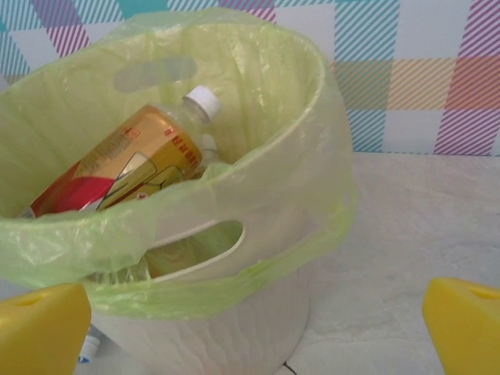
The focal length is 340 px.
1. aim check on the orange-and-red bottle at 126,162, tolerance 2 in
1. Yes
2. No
2.
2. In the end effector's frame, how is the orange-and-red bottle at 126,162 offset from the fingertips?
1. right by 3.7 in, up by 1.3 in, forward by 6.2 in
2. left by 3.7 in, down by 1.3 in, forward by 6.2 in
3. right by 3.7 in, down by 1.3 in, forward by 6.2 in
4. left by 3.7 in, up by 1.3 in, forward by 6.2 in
2.
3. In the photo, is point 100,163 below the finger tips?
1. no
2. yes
1.
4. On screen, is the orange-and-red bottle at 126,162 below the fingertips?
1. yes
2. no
2.
